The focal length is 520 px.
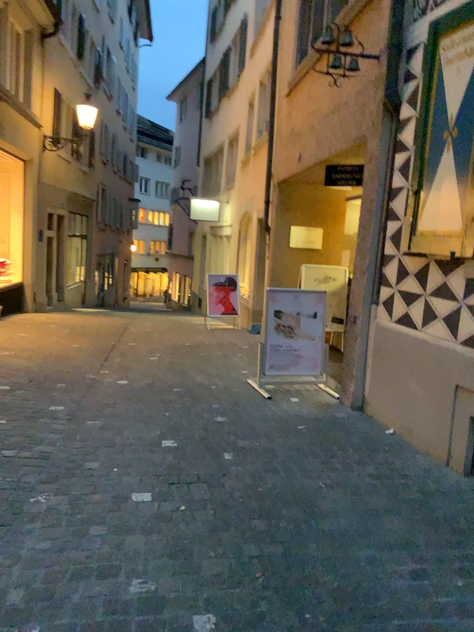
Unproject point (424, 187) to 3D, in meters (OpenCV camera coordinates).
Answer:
(1.35, -0.87, 3.75)

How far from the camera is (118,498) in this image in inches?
107

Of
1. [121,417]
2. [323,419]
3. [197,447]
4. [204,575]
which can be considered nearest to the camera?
[204,575]

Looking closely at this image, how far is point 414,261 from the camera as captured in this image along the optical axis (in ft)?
12.7

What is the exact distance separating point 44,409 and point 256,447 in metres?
1.72

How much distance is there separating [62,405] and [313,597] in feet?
9.30

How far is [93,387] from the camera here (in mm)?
4844

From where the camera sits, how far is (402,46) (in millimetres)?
4141

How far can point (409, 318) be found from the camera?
3.93 m

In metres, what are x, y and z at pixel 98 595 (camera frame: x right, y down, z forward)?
(-0.52, 1.08, 1.97)

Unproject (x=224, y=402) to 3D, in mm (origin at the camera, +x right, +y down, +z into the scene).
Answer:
(-103, 842, 4719)

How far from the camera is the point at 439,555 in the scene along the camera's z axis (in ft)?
7.77

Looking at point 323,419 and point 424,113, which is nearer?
point 424,113

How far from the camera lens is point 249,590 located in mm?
2053

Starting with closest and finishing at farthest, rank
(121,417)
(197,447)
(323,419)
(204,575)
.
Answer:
(204,575)
(197,447)
(121,417)
(323,419)

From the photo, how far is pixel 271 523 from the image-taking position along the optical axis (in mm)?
2551

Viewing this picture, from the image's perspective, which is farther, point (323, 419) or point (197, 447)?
point (323, 419)

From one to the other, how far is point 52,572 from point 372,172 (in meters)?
3.72

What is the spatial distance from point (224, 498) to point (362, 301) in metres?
2.40

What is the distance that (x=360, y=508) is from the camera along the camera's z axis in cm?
275

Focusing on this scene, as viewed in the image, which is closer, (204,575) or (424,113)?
(204,575)

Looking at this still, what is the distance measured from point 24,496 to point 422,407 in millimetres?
2624

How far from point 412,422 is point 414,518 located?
1.20 metres
